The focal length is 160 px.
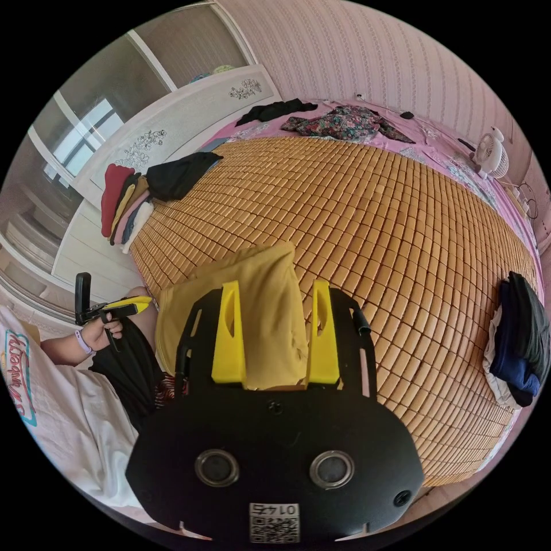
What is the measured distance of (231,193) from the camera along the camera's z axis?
47.6 centimetres

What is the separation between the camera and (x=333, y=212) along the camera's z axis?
13.49 inches

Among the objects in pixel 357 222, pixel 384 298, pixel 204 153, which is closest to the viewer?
pixel 384 298

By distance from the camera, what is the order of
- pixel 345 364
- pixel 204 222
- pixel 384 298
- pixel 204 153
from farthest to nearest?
pixel 204 153
pixel 204 222
pixel 384 298
pixel 345 364

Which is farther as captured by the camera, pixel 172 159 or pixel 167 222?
pixel 172 159

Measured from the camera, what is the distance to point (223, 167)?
586mm

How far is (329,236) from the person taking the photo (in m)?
0.33

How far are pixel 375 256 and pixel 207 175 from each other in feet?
2.46

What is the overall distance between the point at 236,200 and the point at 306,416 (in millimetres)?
526

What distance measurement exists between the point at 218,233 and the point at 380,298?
409 millimetres

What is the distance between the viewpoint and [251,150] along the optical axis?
59.6 centimetres

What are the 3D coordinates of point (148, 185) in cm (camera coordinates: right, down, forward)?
(-60.9, -45.4, 53.7)

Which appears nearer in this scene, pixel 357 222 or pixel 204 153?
pixel 357 222

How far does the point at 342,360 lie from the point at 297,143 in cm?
76.9

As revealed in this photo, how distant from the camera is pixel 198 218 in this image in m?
0.47

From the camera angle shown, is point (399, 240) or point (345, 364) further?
point (399, 240)

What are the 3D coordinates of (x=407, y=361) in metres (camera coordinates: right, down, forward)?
(0.217, 0.133, 0.192)

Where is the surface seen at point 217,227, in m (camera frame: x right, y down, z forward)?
(-0.170, -0.155, 0.428)

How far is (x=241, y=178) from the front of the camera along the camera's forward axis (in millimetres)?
496

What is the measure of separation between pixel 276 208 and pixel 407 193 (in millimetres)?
360

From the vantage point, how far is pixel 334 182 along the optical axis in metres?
0.38

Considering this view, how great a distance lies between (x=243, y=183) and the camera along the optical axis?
478mm

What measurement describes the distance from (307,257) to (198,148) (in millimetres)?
1260
